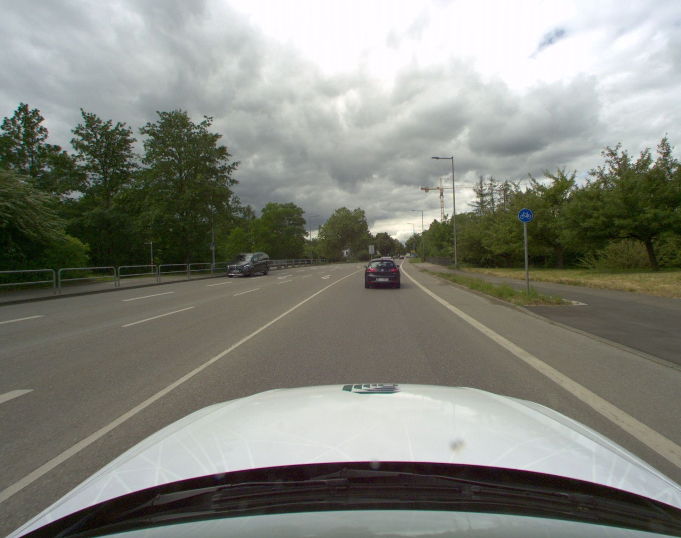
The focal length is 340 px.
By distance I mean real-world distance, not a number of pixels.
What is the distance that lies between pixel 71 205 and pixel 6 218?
933 inches

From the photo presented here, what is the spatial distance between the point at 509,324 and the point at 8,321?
11.5 meters

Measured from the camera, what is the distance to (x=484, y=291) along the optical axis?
40.2 ft

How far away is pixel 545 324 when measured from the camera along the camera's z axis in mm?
6966

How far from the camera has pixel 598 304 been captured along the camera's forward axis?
8523 millimetres

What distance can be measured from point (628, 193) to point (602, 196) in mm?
1949

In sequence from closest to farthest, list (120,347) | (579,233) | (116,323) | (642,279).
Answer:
1. (120,347)
2. (116,323)
3. (642,279)
4. (579,233)

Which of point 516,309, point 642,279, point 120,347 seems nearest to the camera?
point 120,347

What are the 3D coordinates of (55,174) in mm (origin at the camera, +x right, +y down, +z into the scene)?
(-25857, -8620, 32946)

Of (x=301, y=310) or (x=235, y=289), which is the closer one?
(x=301, y=310)

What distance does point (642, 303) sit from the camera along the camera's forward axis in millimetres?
8222

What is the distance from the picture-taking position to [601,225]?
14801 mm

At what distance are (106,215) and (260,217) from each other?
29.2 meters

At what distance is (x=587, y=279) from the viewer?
13644 millimetres

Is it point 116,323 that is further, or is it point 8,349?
point 116,323

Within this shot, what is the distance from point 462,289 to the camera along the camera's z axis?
47.1 ft

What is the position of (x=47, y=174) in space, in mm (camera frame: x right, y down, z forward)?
(-26911, -8684, 33495)

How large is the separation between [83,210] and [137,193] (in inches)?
176

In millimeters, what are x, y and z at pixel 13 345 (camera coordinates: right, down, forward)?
(-5697, 1305, 6525)

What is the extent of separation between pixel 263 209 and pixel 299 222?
705cm

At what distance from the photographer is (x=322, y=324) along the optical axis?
7766 mm

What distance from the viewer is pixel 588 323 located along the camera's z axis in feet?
22.3

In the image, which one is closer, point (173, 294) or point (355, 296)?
point (355, 296)
